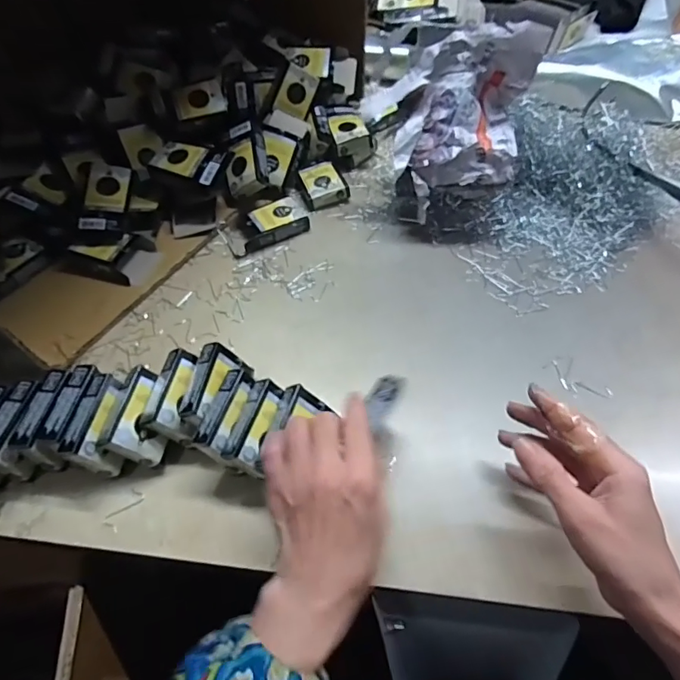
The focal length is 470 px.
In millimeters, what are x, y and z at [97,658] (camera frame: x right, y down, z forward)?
(-207, 272, 400)

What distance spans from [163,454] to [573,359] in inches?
15.40

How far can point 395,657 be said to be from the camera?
35.9 centimetres

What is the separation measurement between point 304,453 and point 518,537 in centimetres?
18.6

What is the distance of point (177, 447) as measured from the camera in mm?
419

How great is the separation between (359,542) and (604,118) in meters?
0.531

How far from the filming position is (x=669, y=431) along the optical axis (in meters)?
0.404

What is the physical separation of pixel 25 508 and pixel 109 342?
0.174 metres

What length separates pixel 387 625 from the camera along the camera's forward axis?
1.180 feet

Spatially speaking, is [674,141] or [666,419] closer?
[666,419]

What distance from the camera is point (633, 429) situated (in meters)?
0.407

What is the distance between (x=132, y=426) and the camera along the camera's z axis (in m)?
0.390

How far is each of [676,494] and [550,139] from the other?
0.408m

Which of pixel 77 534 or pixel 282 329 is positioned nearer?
pixel 77 534

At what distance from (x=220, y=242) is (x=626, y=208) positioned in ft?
1.573

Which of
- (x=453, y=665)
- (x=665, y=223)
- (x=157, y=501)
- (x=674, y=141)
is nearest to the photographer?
(x=453, y=665)

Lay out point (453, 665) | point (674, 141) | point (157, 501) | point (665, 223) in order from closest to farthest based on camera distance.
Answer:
point (453, 665) < point (157, 501) < point (665, 223) < point (674, 141)

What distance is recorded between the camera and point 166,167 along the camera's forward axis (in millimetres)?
560

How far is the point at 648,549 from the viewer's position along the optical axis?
274 mm

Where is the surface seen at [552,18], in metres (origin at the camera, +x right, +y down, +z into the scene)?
(0.339, -0.513, 0.744)

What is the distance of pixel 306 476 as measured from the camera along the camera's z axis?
1.000 ft

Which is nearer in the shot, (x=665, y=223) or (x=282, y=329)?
(x=282, y=329)

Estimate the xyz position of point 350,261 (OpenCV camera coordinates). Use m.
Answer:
(0.013, -0.092, 0.548)
